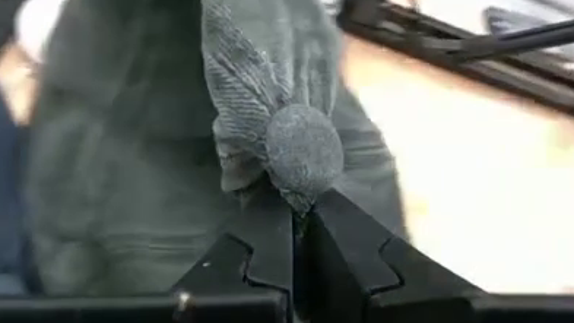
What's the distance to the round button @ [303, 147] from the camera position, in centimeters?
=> 9.3cm
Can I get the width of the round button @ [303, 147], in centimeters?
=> 1.5cm
